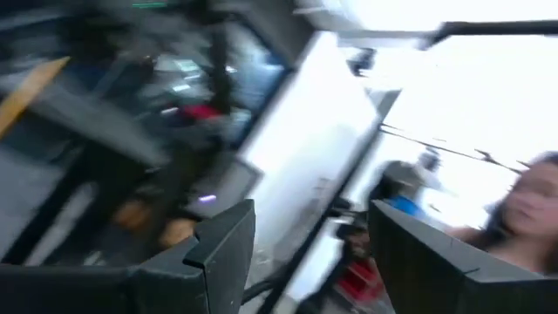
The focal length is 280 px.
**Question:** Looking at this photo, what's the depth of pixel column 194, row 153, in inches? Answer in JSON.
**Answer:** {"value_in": 18.2}

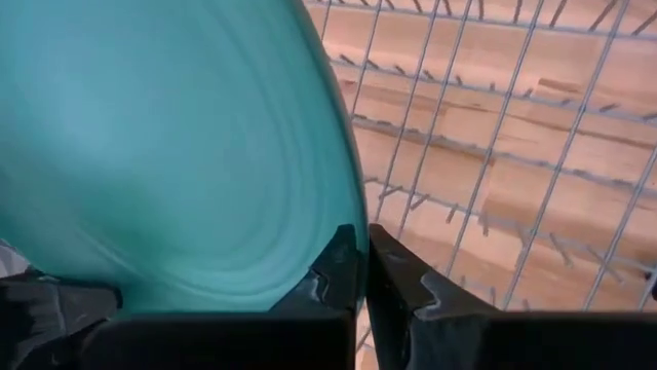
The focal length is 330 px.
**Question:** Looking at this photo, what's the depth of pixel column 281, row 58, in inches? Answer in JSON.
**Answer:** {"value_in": 4.0}

